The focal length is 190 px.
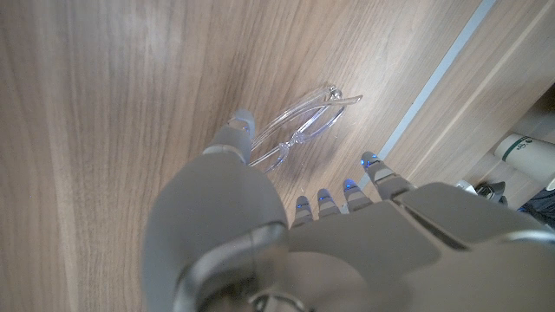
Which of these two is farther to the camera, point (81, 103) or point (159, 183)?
point (159, 183)

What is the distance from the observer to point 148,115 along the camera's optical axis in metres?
0.165

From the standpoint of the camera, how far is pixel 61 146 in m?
0.157

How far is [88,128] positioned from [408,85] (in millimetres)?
328

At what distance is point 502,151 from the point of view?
1.507 feet

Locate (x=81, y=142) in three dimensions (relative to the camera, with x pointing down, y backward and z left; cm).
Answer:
(-1.8, -16.0, 16.5)

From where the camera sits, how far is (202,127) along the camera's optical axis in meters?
0.184

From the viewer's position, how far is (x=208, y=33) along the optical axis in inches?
5.81

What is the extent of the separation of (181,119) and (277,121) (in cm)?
9.3

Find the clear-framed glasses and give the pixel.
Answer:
(298, 127)

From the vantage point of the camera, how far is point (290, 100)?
197 millimetres

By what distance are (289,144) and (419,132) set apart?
208 mm

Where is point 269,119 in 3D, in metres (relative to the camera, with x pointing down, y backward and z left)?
(-0.045, -0.200, 0.010)

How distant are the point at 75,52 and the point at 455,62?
375 millimetres

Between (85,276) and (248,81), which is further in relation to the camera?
(85,276)

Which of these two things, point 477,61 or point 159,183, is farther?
point 477,61

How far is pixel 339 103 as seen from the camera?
21.7 cm

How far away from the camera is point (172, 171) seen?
0.199 meters
